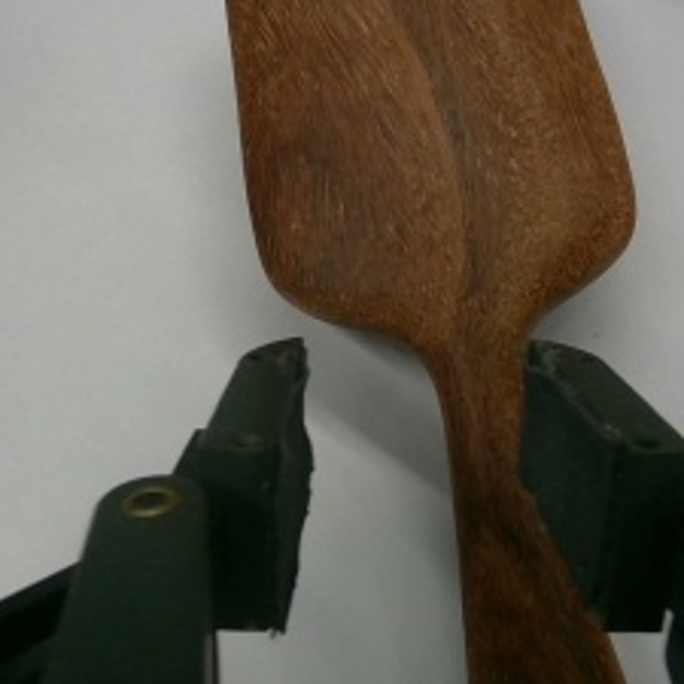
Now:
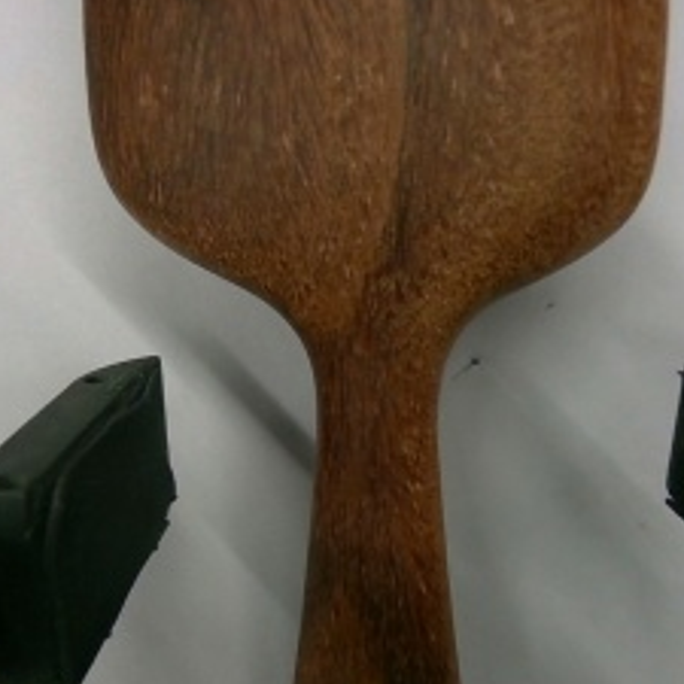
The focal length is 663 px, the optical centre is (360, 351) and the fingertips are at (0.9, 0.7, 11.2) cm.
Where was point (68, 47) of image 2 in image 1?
[216, 231]
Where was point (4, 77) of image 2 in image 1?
[176, 258]
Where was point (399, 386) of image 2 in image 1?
[496, 372]
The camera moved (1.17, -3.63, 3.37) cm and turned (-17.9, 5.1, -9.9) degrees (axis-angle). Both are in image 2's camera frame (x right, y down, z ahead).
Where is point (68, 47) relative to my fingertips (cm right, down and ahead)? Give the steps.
Same point in image 1: (216, 231)
Lens distortion: small
With the camera's turn undone = (216, 231) rotated by (17.9, -5.1, 9.9) degrees = (177, -43)
Shift in x = 177 - 68 = 109 px
Pixels from centre = 177 - 360 = -183 px
Depth = (focal length * move right - pixels from centre * move ahead) / shift = (663 * 1.17 - (-183) * 3.37) / 109 = (775.71 - (-616.71)) / 109 = 1392.42 / 109 = 12.8 cm
Right of the camera = (x - centre x) * depth / focal length = (68 - 360) * 12.8 / 663 = -5.6 cm
Down from the camera = (y - centre y) * depth / focal length = (47 - 351) * 12.8 / 663 = -5.9 cm
From the fingertips = (right, down, depth) - fingertips = (-5.6, -5.9, 12.8) - (0.9, 0.7, 11.2) = (-6.5, -6.6, 1.6) cm
Between the fingers? no
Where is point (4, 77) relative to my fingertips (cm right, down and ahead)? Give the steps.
Same point in image 1: (176, 258)
Lens distortion: small
With the camera's turn undone = (176, 258) rotated by (17.9, -5.1, 9.9) degrees = (127, -19)
Shift in x = 127 - 4 = 123 px
Pixels from centre = 127 - 360 = -233 px
Depth = (focal length * move right - pixels from centre * move ahead) / shift = (663 * 1.17 - (-233) * 3.37) / 123 = (775.71 - (-785.21)) / 123 = 1560.92 / 123 = 12.7 cm
Right of the camera = (x - centre x) * depth / focal length = (4 - 360) * 12.7 / 663 = -6.8 cm
Down from the camera = (y - centre y) * depth / focal length = (77 - 351) * 12.7 / 663 = -5.2 cm
From the fingertips = (right, down, depth) - fingertips = (-6.8, -5.2, 12.7) - (0.9, 0.7, 11.2) = (-7.7, -5.9, 1.5) cm
Between the fingers? no
